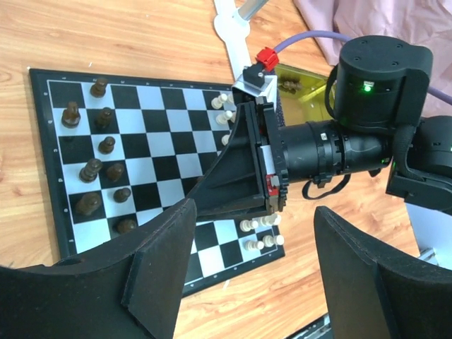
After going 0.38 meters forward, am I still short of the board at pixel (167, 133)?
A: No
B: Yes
A
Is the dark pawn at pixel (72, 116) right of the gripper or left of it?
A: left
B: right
A
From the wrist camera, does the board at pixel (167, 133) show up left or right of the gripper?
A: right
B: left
B
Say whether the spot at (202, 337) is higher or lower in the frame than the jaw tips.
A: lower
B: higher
A
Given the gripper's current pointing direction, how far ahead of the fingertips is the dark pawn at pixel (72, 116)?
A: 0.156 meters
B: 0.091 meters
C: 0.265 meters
A
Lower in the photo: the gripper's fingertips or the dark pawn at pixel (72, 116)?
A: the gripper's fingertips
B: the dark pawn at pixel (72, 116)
A
